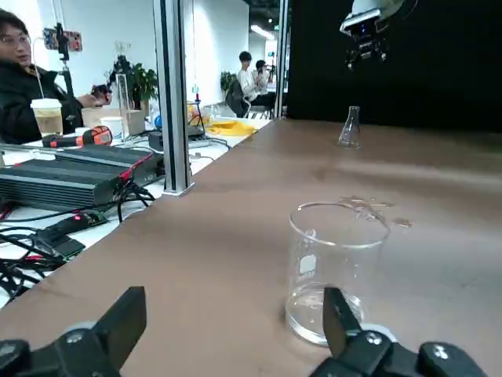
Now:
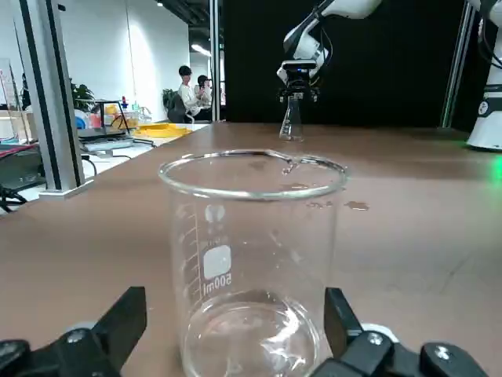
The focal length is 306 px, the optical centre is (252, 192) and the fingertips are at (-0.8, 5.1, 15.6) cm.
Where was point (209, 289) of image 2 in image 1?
[301, 278]
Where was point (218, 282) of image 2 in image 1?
[307, 275]
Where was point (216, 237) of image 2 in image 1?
[309, 249]
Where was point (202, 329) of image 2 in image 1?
[296, 300]
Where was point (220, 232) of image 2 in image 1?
[311, 247]
